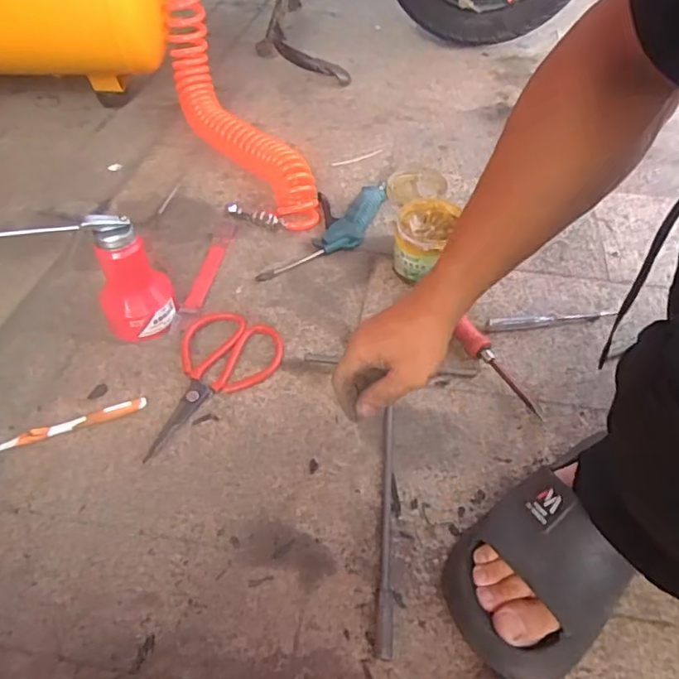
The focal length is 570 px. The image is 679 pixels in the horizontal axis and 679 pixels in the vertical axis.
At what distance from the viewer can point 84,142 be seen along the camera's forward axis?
0.87 meters

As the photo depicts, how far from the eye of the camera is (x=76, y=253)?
2.313 feet

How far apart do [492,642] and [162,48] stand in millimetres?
865

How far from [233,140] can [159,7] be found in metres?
0.21

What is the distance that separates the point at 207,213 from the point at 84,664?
54.0 cm

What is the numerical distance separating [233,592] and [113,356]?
0.29 m

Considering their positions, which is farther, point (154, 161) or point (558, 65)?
point (154, 161)

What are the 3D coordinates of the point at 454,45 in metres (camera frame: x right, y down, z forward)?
(0.227, -0.582, 1.120)

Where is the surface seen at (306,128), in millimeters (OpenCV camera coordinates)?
(-53, -342, 919)

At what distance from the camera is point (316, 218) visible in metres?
0.76

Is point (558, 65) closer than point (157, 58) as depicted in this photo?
Yes

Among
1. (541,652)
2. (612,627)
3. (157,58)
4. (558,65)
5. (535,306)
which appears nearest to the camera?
(558,65)

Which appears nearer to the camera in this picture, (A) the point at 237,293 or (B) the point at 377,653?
(B) the point at 377,653

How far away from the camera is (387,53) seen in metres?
1.10

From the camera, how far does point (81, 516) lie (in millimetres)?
496

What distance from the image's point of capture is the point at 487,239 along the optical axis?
0.40m

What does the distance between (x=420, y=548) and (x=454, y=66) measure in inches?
36.93

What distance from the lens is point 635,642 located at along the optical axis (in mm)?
436

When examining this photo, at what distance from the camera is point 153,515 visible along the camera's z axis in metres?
0.50

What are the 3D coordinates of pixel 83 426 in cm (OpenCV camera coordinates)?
(-24.8, 8.5, 54.8)

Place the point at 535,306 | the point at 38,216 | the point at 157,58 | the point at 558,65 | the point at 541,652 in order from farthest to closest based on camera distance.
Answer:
the point at 157,58
the point at 38,216
the point at 535,306
the point at 541,652
the point at 558,65

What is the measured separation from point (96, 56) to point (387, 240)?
1.650ft

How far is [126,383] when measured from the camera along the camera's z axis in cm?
58.8
